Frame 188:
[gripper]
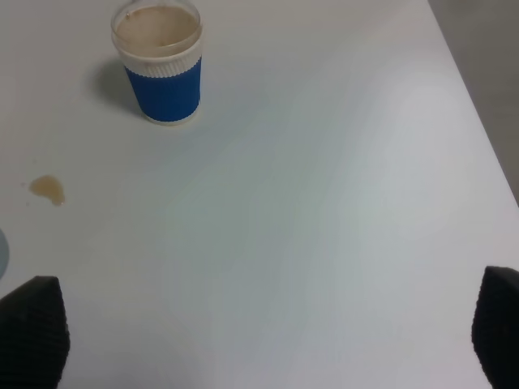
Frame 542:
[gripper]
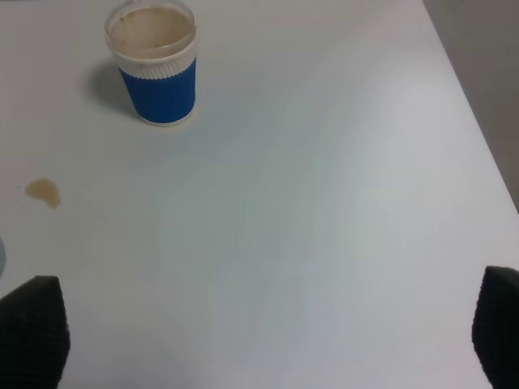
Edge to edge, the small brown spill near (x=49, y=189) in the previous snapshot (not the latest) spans 1.9 cm.
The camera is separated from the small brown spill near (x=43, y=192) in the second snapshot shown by 41.0 cm.
